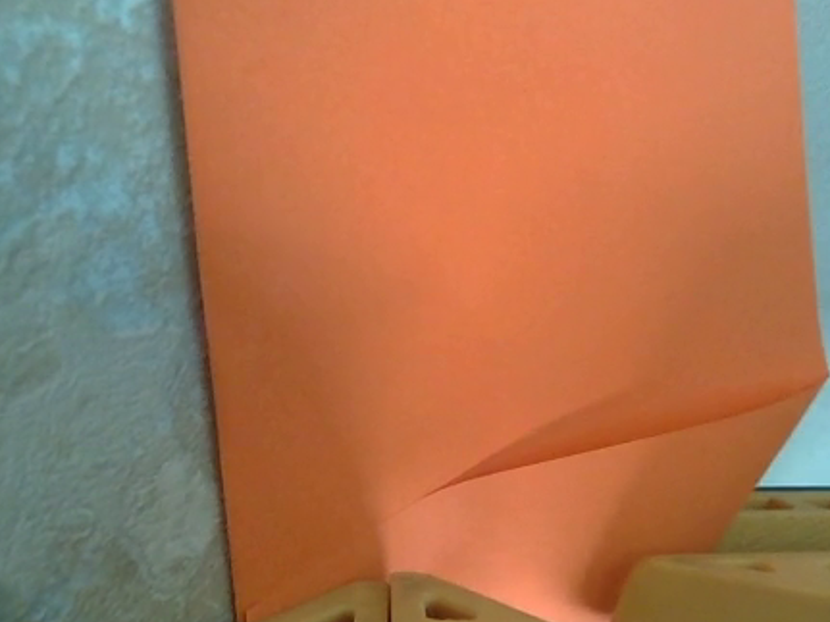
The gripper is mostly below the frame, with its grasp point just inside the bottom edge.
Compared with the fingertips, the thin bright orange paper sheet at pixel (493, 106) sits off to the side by 1.2cm to the right.
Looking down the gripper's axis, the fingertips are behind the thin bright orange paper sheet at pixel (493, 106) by 1.8cm.
